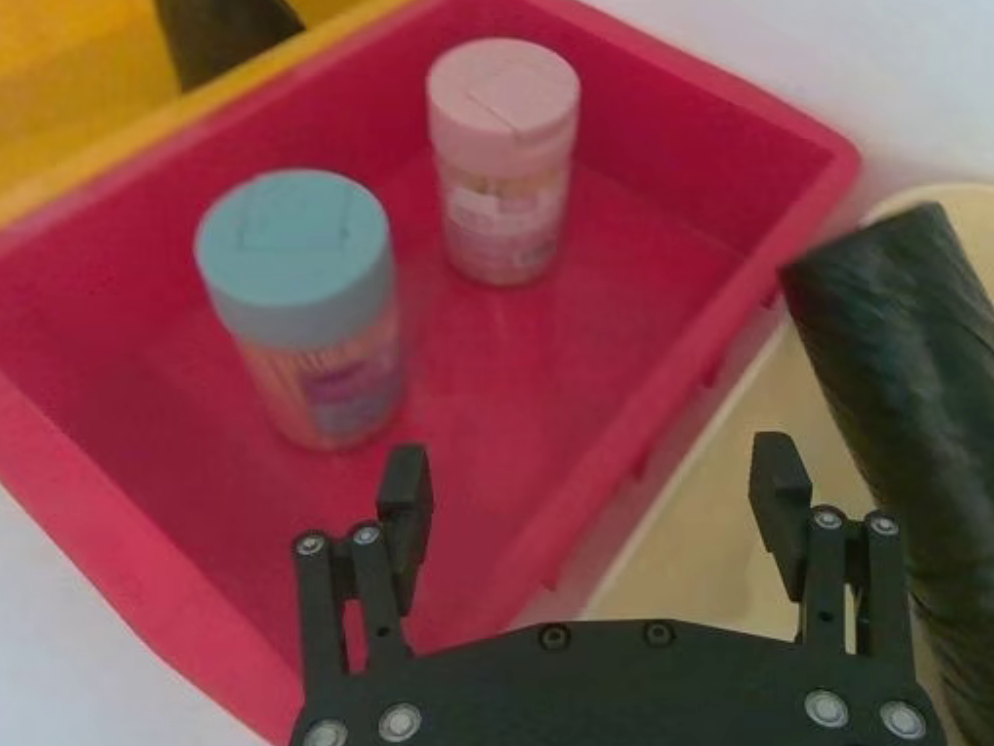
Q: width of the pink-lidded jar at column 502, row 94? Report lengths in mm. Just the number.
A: 44
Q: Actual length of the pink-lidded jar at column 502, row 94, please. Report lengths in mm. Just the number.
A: 88
